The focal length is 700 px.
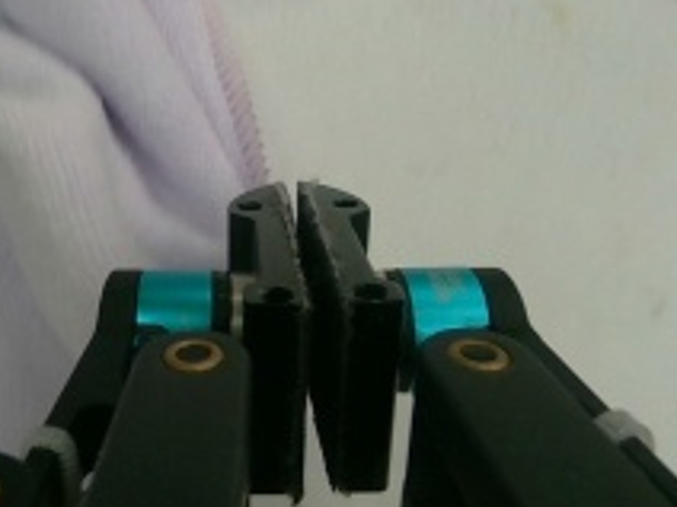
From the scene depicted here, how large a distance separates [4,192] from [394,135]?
0.289 ft

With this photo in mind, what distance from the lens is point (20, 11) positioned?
12.8cm

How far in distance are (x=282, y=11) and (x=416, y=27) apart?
0.114ft

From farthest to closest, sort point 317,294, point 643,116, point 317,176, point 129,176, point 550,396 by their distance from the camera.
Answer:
point 643,116
point 317,176
point 129,176
point 317,294
point 550,396

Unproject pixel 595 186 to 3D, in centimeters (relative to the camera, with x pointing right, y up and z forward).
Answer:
(5.7, 1.5, 16.8)

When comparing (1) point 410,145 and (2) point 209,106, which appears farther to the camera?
(1) point 410,145

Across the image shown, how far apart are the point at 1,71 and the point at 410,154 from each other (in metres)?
0.089

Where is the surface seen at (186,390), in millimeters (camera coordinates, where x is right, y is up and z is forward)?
(-15, -13, 65)

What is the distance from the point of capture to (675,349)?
15.1 centimetres

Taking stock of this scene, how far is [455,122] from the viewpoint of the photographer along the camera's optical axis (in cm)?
16.7

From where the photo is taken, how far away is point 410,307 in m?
0.085

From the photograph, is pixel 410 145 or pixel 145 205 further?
pixel 410 145

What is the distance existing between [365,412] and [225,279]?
0.93 inches

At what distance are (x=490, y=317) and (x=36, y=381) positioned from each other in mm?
69

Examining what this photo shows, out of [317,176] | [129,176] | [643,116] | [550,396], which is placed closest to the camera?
[550,396]

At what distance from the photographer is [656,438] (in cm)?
14.1

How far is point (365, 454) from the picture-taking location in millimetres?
84

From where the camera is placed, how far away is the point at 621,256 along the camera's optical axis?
159 millimetres

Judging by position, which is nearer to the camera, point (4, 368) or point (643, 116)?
point (4, 368)

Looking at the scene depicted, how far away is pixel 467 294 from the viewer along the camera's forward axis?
87 millimetres

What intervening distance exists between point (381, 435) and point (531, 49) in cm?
13.3

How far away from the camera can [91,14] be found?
0.125m

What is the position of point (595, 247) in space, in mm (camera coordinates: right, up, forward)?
(54, 2, 159)
